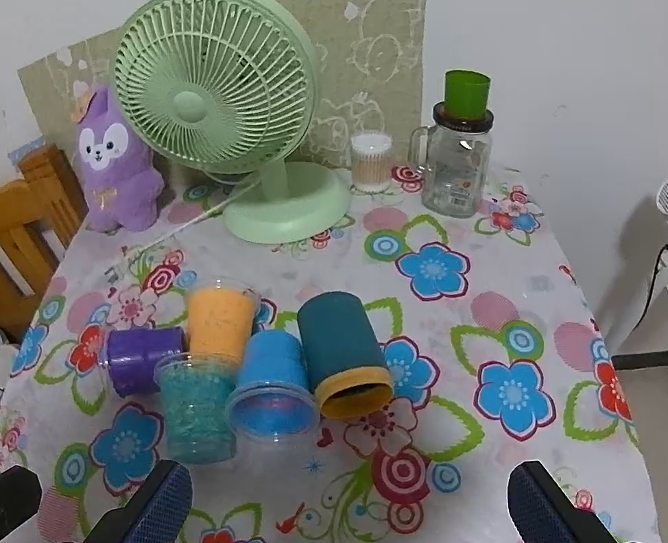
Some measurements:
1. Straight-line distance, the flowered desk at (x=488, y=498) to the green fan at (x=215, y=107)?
41.3 cm
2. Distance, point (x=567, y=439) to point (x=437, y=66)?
49.8 cm
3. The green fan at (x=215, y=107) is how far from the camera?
35.7 cm
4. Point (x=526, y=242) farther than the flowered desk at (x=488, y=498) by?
21.6 cm
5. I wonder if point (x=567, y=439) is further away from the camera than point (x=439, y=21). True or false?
false
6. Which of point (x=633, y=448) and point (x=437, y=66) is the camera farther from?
point (x=437, y=66)
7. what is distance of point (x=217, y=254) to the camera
52.9 cm
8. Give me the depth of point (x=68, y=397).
39.0 cm
